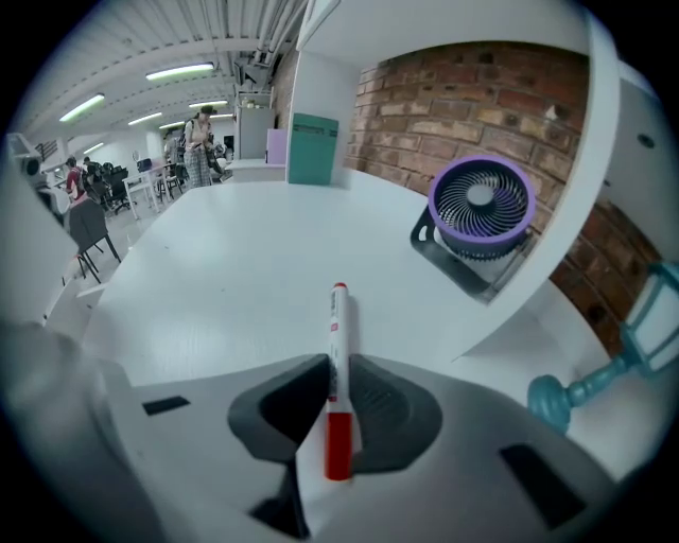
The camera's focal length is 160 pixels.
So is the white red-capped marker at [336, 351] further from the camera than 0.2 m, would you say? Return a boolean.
False
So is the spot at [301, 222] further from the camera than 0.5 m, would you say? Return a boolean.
False
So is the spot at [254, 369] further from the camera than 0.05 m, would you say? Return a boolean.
True
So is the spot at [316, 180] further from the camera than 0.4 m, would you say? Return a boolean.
True
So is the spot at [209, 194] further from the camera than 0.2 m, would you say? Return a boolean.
True
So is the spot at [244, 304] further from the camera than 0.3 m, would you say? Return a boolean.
False
